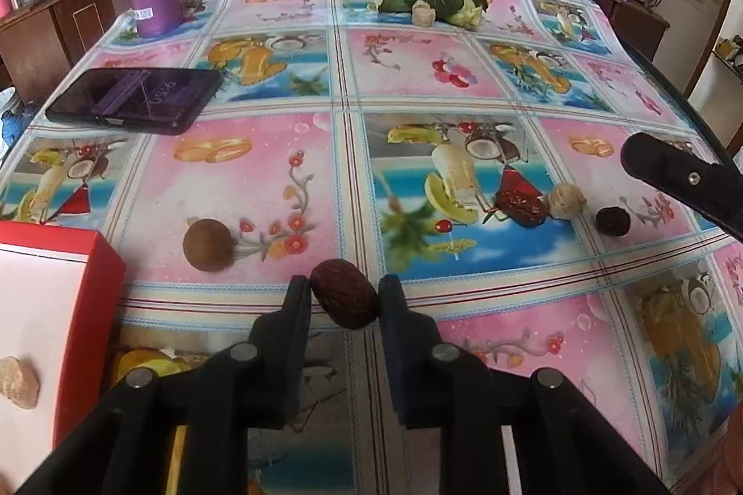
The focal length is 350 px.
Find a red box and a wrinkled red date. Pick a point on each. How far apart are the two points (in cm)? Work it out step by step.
Red box: at (90, 293), depth ≈ 11.2 cm
Wrinkled red date: at (345, 301), depth ≈ 11.7 cm
Gap in the image plane ≈ 10.5 cm
Depth gap = 11.7 - 11.2 = 0.5 cm
Straight-line distance = √(gap in the image plane² + depth gap²) = √(10.5² + 0.5²) = 10.5 cm
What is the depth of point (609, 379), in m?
0.120
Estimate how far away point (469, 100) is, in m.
0.258
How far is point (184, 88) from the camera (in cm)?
24.7
